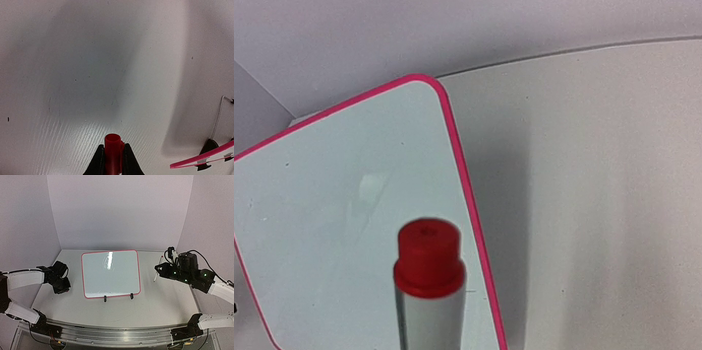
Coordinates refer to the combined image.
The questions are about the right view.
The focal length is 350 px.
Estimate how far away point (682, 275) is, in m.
0.28
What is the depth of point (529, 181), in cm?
42.3
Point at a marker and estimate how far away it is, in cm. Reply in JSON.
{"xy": [429, 330], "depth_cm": 5.7}
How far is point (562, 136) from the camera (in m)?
0.43
